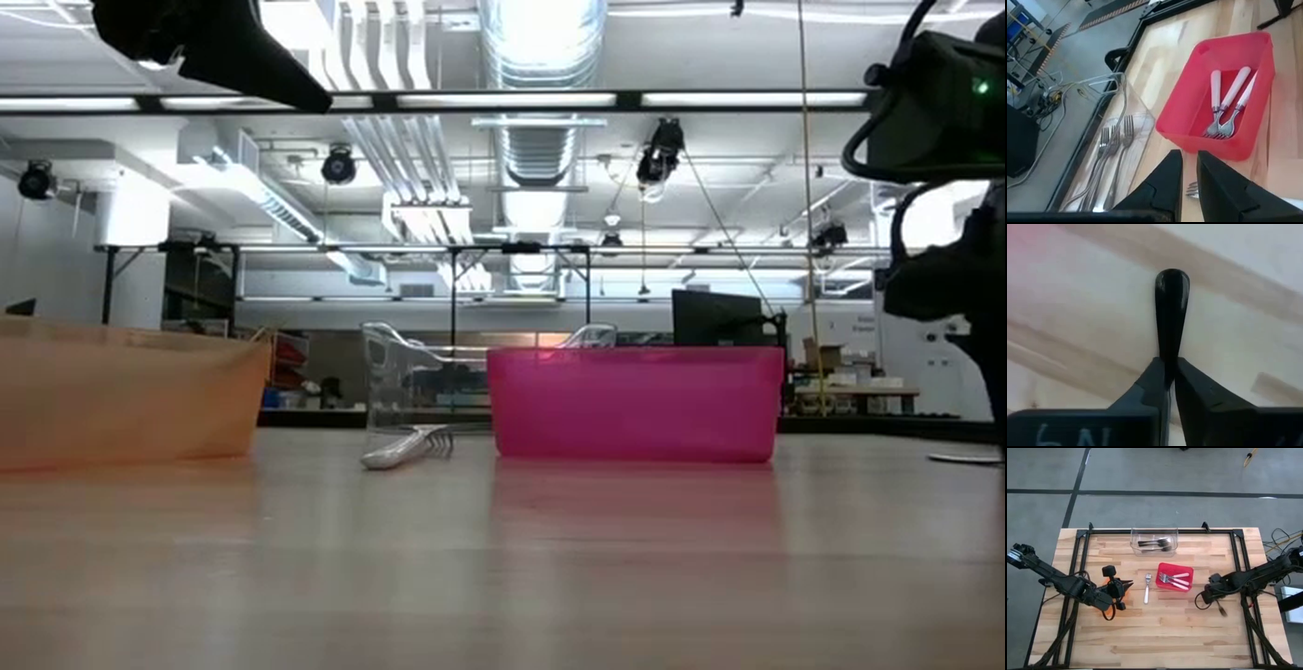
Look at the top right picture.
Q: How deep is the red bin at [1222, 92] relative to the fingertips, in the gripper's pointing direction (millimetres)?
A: Approx. 305 millimetres
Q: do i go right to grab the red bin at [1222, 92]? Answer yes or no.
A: Yes
